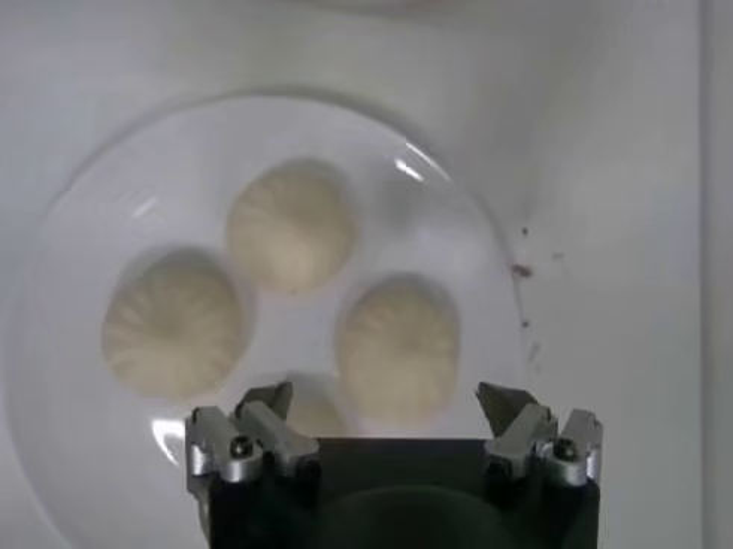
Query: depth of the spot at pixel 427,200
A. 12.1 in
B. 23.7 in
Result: A.
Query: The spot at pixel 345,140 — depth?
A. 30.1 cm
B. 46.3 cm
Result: A.
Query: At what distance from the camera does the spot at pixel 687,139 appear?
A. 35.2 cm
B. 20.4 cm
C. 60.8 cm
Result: A.
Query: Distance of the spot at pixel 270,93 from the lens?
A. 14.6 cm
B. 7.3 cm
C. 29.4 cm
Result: C.
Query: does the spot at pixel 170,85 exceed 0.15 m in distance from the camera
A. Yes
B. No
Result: A.
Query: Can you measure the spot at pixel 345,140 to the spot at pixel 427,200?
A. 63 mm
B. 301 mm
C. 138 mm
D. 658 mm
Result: A.
